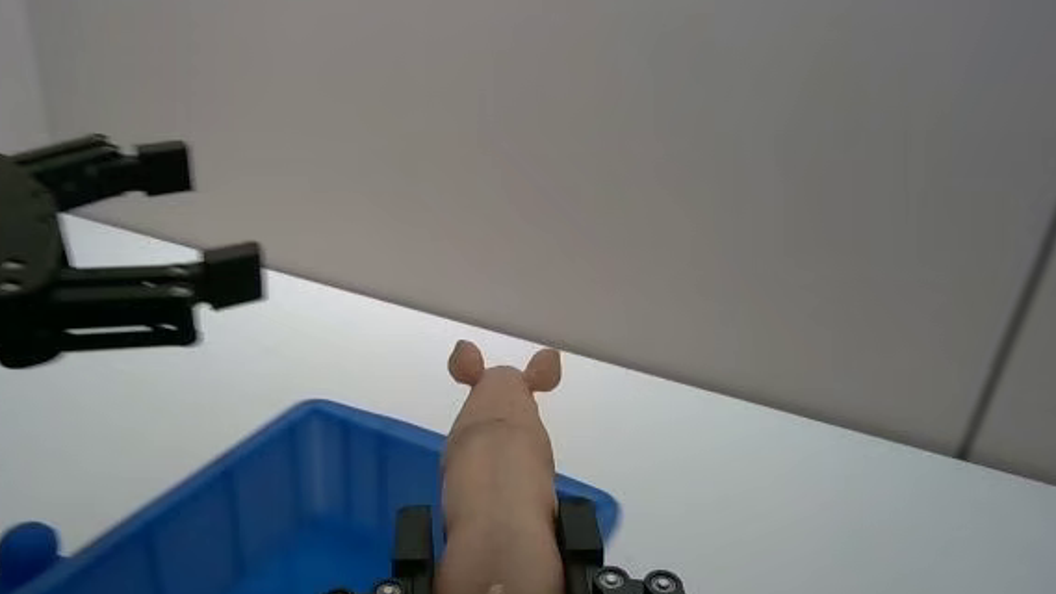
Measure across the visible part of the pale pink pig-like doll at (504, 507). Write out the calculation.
True span ≈ 2.5 cm
Opposite edges: (442, 507), (555, 507)
Span in pixels = 555 − 442 = 113 px
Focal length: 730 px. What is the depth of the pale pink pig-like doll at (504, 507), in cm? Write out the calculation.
Depth = focal length × true span ÷ span in pixels = 730 × 2.5 ÷ 113 = 16.2 cm
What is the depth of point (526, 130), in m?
0.583
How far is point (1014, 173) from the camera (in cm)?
44.1
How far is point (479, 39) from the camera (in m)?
0.573
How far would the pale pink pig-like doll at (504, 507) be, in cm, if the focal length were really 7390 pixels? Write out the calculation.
Depth = focal length × true span ÷ span in pixels = 7390 × 2.5 ÷ 113 = 163.5 cm
